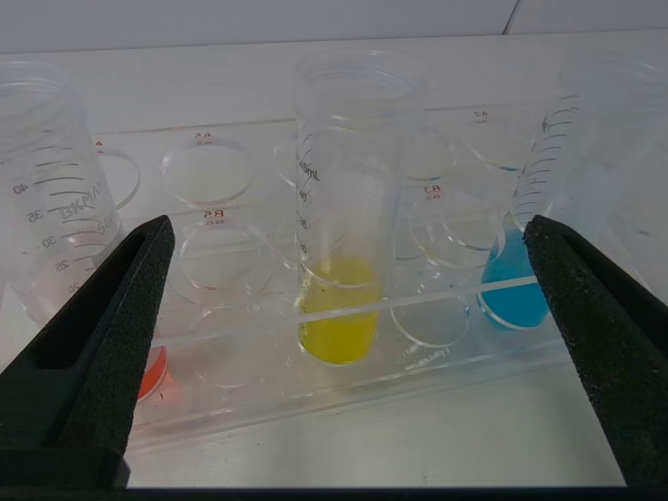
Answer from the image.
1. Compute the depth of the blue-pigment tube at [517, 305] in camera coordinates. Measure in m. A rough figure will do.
~0.20 m
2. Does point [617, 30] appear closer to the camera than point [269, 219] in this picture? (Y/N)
N
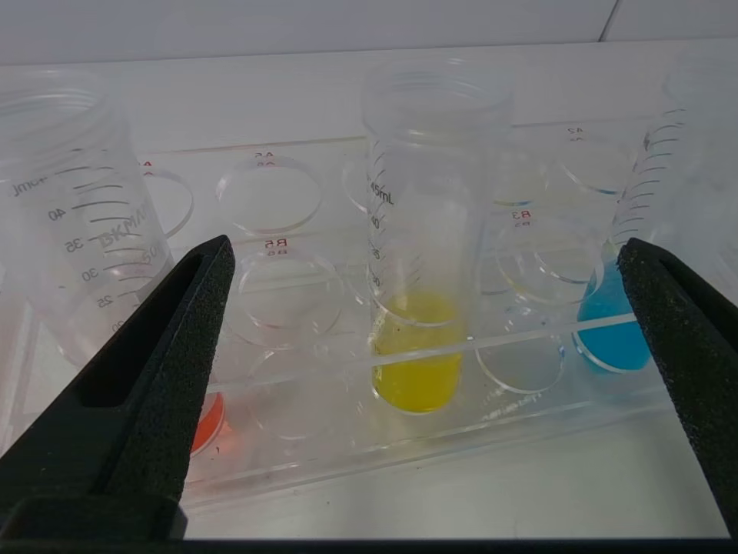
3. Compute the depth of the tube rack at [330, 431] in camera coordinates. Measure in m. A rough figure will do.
~0.18 m
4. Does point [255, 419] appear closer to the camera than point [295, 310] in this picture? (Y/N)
Y
